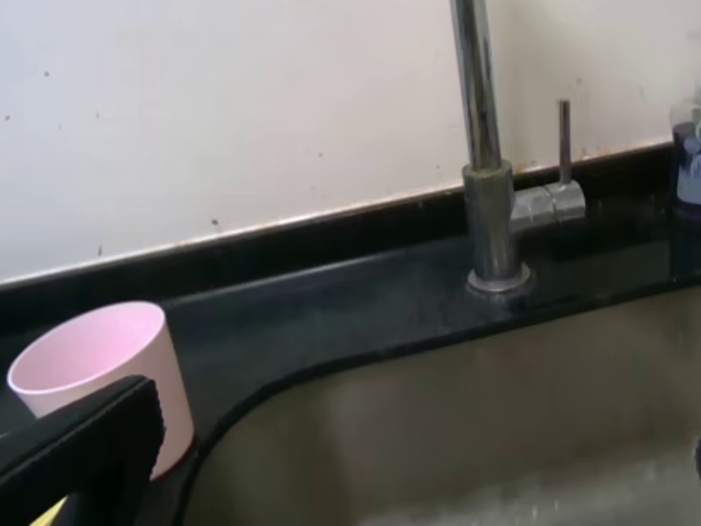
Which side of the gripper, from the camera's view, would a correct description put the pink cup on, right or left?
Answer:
left
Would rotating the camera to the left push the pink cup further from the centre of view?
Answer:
no
